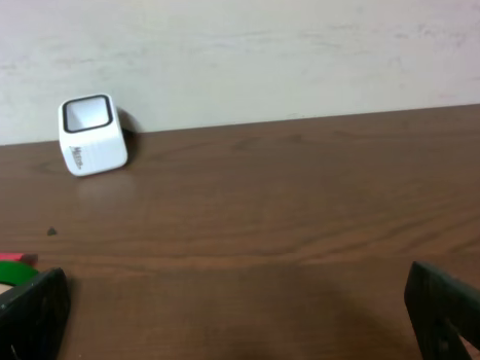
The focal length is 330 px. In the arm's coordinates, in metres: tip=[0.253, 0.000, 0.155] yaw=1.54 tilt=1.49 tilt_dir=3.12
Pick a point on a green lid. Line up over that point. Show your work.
Green lid: at (10, 273)
Spot straight below the gripper: below the picture
Offset right in the picture ~ -0.180 m
Offset up in the picture ~ 0.116 m
Picture right, in the arm's axes = (cos(yaw), sin(yaw)) = (cos(1.54), sin(1.54)) = (0.031, 1.000)
Picture up, in the arm's axes = (-sin(yaw), cos(yaw)) = (-1.000, 0.031)
Move = offset right * picture right + offset up * picture up = -0.180 * (0.031, 1.000) + 0.116 * (-1.000, 0.031) = (-0.122, -0.176) m
New position = tip + move = (0.253, 0.000) + (-0.122, -0.176) = (0.131, -0.176) m
Distance to move = sqrt((-0.122)**2 + (-0.176)**2) = 0.214 m
Lined up already (within 0.02 m)? 0.214 >= 0.02, so no
